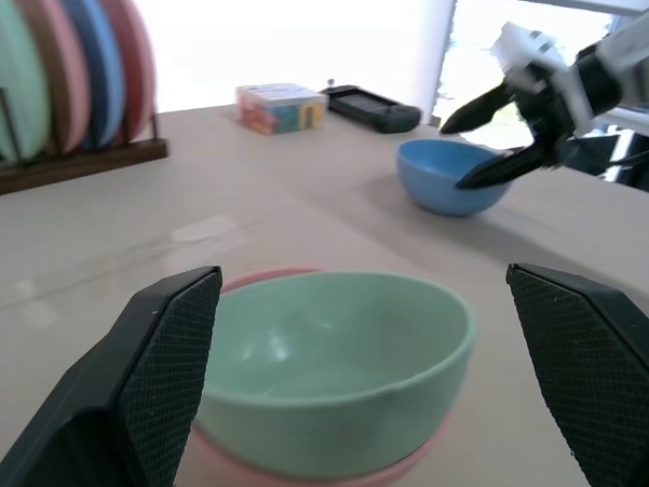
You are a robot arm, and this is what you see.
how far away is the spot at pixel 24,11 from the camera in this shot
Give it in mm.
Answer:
I'd estimate 402 mm.
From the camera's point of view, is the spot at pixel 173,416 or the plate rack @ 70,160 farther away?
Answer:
The plate rack @ 70,160 is farther.
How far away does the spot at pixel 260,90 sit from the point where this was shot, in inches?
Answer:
Roughly 27.2 in from the viewpoint.
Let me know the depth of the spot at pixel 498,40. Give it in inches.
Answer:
It's roughly 14.4 in from the lens.
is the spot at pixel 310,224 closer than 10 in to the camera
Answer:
no
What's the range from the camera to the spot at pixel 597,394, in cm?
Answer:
It's roughly 6.9 cm from the lens.
